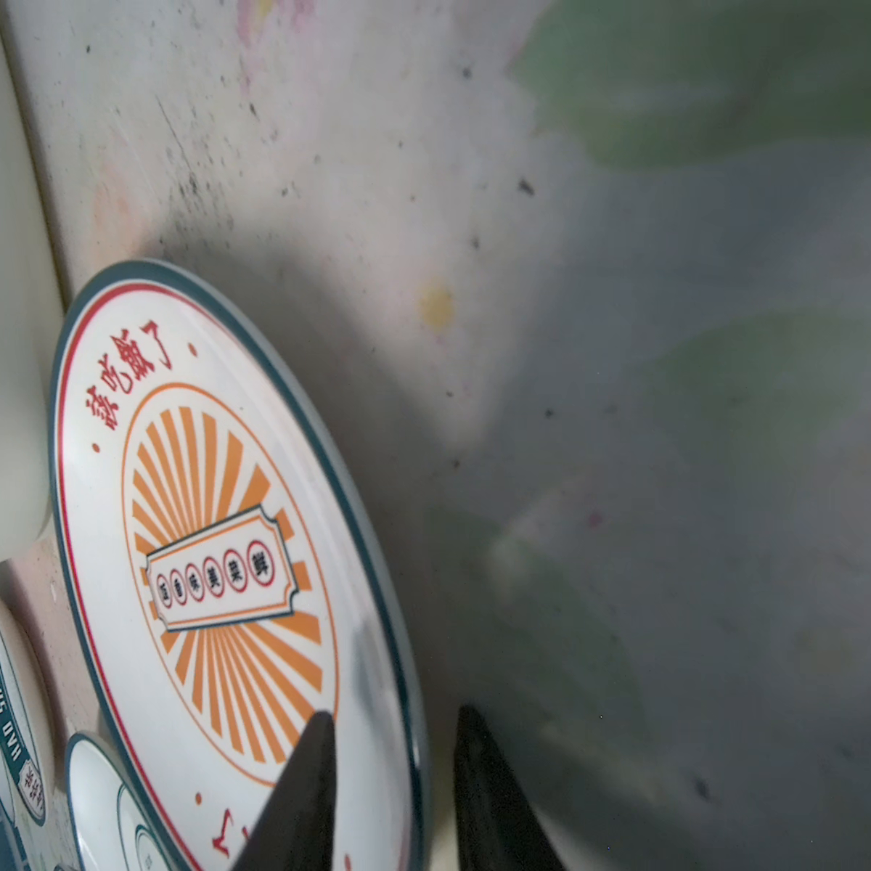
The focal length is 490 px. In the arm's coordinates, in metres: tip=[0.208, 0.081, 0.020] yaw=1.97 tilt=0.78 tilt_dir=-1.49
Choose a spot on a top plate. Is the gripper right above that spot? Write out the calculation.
Top plate: at (238, 615)
Going straight down, the gripper lands at: (387, 731)
Error right in the picture ≈ -0.061 m
Error up in the picture ≈ -0.003 m
Picture right, in the arm's axes = (cos(yaw), sin(yaw)) = (cos(1.97), sin(1.97)) = (-0.389, 0.921)
Picture up, in the arm's axes = (-sin(yaw), cos(yaw)) = (-0.921, -0.389)
Move = error right × picture right + error up × picture up = -0.061 × (-0.389, 0.921) + (-0.003) × (-0.921, -0.389) = (0.026, -0.055) m
New position = tip + move = (0.208, 0.081) + (0.026, -0.055) = (0.234, 0.026) m
Distance to move = √(0.026² + (-0.055)²) = 0.061 m
Lined up (within 0.02 m)? 0.061 ≥ 0.02, so no
